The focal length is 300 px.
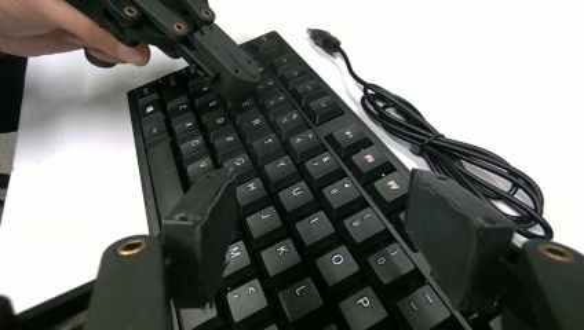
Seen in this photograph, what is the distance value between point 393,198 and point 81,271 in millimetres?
165

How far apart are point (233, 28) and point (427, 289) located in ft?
0.935

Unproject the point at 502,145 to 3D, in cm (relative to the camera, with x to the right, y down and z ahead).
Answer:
(12.1, -1.1, 17.1)

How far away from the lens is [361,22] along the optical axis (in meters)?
0.272

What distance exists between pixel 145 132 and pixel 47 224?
0.080 meters

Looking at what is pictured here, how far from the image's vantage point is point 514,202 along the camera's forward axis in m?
0.140

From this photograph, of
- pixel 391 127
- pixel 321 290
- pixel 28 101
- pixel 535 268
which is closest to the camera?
pixel 535 268

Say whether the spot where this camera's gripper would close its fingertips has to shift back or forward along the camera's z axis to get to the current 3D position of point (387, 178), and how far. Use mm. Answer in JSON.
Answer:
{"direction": "forward", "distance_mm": 28}

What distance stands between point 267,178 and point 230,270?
0.049 m

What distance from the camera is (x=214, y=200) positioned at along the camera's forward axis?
0.070 m

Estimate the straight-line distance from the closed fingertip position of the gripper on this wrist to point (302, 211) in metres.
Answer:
0.032

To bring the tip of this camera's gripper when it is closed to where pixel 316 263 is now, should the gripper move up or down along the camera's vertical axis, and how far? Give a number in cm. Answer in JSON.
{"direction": "down", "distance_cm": 3.4}

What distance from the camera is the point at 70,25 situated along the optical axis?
161 mm

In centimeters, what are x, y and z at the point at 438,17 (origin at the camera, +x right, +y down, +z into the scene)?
(12.9, -13.0, 26.0)

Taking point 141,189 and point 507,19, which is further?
point 507,19

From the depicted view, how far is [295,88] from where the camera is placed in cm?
19.2

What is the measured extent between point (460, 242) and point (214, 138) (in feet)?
0.467

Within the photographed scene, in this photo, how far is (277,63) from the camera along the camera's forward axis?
0.694ft

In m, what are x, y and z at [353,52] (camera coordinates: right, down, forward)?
(0.051, -0.092, 0.246)

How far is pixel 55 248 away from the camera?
170mm

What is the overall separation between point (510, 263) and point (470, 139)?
133mm

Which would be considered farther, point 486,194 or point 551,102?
point 551,102

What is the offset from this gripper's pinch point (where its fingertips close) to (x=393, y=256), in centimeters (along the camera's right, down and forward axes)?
(3.2, 3.0, 0.7)

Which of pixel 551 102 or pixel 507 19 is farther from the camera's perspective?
pixel 507 19

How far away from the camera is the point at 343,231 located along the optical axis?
0.131 m

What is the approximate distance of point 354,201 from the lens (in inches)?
5.42

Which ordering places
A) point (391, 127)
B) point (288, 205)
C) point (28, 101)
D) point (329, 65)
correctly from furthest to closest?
point (28, 101) → point (329, 65) → point (391, 127) → point (288, 205)
